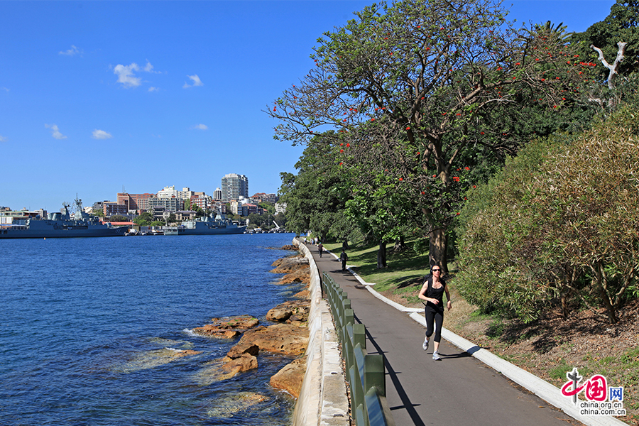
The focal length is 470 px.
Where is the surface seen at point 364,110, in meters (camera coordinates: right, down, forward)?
(1.78, -4.06, 18.44)

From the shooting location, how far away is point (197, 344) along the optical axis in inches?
729

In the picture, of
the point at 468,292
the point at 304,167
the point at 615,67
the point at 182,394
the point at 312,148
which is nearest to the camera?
the point at 468,292

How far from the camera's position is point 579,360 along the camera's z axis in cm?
805

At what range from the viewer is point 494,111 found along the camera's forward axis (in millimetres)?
20031

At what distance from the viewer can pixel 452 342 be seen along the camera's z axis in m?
11.0

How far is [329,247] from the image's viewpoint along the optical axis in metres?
65.1

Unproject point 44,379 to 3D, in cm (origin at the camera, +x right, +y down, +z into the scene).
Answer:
(-882, 534, 1494)

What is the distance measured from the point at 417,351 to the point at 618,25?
3359 cm

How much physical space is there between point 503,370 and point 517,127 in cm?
1431

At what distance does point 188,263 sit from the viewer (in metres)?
61.8

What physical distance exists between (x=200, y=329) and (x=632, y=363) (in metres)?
17.4

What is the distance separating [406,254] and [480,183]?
20.0 m

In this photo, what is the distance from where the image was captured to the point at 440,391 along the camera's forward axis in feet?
24.7

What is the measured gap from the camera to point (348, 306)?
9484 mm

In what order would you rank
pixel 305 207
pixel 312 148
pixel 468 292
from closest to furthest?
pixel 468 292 → pixel 312 148 → pixel 305 207

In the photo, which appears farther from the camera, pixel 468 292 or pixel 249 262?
pixel 249 262

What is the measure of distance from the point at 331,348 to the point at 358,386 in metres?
4.24

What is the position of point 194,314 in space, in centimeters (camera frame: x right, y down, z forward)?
(-695, 561, 2583)

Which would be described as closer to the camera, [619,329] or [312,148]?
[619,329]

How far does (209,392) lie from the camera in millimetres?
12945

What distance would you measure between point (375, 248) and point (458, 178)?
100 ft

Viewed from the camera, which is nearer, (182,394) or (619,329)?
(619,329)
